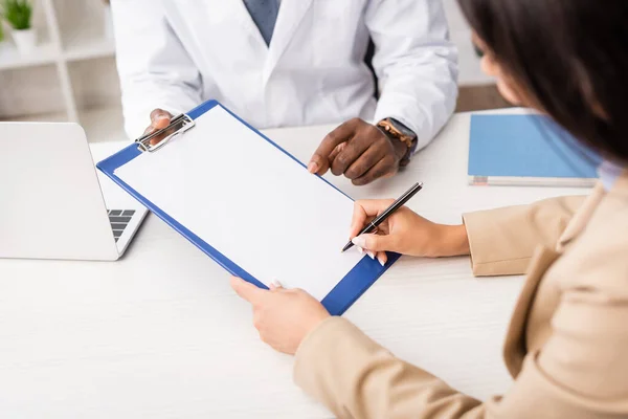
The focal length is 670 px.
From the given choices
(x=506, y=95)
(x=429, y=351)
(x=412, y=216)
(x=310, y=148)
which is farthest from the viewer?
(x=310, y=148)

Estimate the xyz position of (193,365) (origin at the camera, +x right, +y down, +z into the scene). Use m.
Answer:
(-0.14, 0.18, 0.78)

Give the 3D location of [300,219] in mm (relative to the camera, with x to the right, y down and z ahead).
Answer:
(-18, 14, 929)

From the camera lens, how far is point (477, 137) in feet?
3.79

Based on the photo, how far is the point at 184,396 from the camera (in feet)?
2.44

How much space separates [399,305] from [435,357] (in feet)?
0.32

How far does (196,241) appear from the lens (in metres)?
0.85

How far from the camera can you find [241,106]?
1409 mm

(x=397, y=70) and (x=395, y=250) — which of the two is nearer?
(x=395, y=250)

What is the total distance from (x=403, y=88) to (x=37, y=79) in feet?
6.22

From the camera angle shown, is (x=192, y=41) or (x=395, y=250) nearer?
(x=395, y=250)

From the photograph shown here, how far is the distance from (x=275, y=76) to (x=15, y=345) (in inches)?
29.6

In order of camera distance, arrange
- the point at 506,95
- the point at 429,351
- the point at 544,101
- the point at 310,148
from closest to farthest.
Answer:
the point at 544,101
the point at 506,95
the point at 429,351
the point at 310,148

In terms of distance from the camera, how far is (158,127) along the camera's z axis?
1.01 m

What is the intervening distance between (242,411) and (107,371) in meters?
0.18

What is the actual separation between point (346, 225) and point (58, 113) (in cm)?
212

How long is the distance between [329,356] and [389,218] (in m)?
0.26

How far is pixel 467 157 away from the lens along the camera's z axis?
1.12 meters

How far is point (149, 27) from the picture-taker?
1.33 metres

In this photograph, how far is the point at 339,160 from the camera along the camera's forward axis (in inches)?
41.3

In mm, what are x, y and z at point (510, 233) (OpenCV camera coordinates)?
(263, 32, 891)

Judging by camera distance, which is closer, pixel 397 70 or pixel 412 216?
pixel 412 216

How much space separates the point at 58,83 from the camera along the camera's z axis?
104 inches
